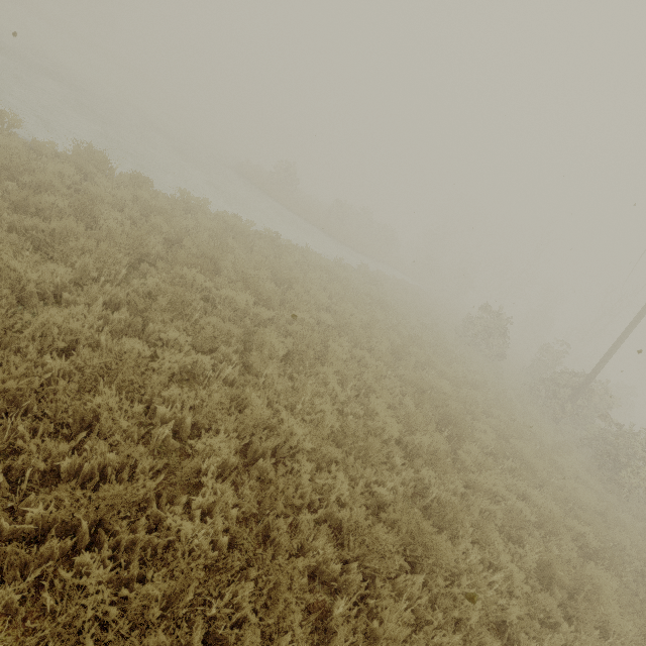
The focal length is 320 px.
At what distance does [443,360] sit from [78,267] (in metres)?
12.1

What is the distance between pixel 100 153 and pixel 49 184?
3655 mm

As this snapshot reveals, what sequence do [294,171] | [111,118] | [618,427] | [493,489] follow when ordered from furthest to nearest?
[294,171]
[111,118]
[618,427]
[493,489]

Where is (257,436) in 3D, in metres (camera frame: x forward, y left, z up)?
(4.26, 0.86, -1.50)

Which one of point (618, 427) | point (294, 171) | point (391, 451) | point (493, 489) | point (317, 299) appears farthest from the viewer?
point (294, 171)

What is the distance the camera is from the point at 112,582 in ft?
8.55

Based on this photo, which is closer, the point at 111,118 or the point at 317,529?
the point at 317,529

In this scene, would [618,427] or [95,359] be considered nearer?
[95,359]

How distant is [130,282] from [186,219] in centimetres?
478

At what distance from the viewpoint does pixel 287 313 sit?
26.5 feet

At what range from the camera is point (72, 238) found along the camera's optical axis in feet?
17.4

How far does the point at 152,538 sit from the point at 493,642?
13.5 feet

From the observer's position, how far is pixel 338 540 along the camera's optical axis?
163 inches

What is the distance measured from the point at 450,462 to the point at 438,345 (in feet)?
23.7

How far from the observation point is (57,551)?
94.2 inches

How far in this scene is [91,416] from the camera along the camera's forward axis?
3.41m

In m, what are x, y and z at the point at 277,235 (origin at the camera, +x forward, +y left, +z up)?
(13.59, 1.93, 3.67)

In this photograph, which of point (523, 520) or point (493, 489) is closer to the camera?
point (523, 520)

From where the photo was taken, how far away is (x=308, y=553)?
3.51 meters

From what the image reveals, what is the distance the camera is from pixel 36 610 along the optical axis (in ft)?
7.75
